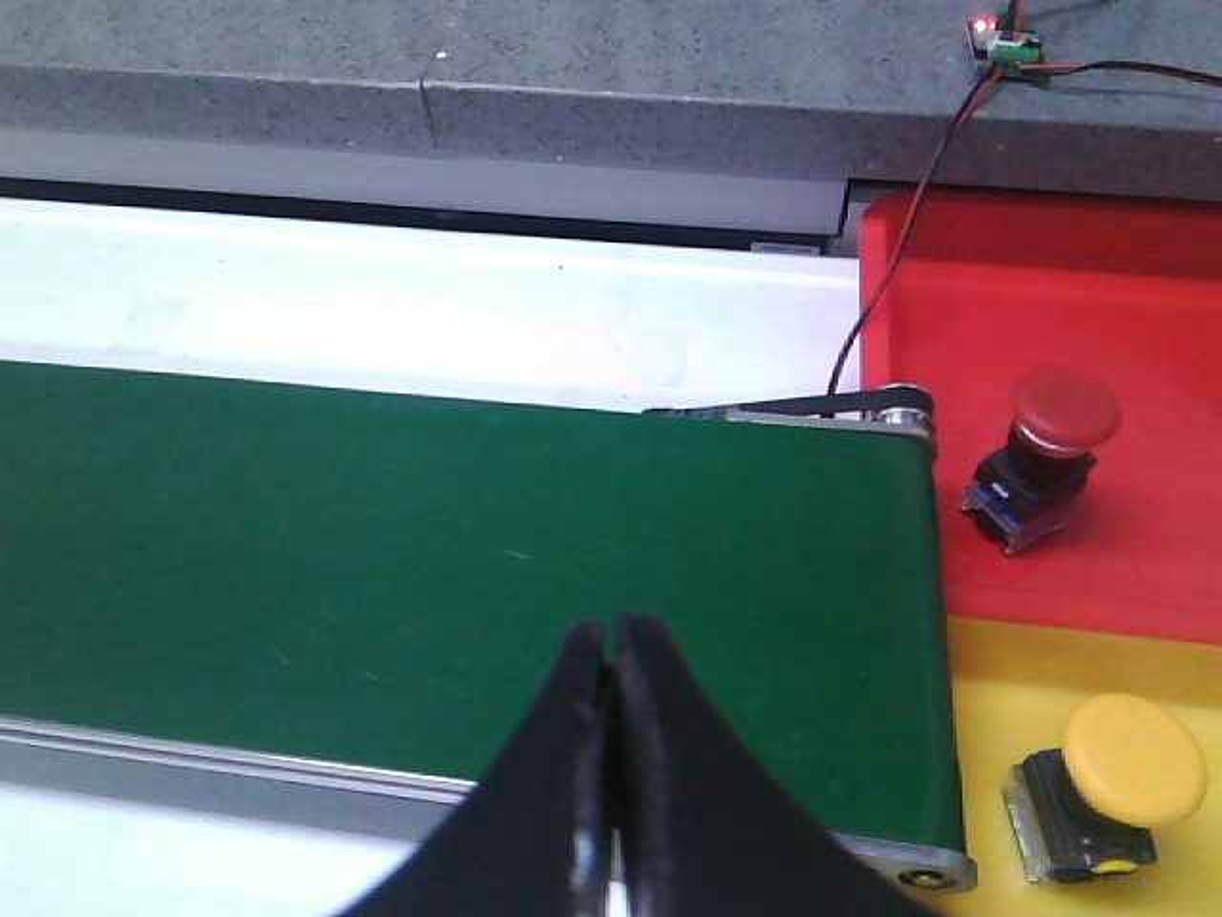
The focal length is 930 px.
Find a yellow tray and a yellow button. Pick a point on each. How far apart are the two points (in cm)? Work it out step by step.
Yellow tray: pixel (1024, 677), depth ≈ 35.2 cm
Yellow button: pixel (1135, 763), depth ≈ 26.3 cm
Difference across the image ≈ 0.8 cm
Depth difference = 35.2 − 26.3 = 8.9 cm
Total distance = √(difference across the image² + depth difference²) = √(0.8² + 8.9²) = 8.9 cm
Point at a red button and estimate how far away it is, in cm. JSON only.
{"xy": [1066, 409], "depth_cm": 34.0}
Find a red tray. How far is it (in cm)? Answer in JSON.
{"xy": [1012, 285], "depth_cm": 49.0}
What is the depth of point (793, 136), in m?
0.456
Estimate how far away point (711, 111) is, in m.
0.453
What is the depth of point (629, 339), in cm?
48.3
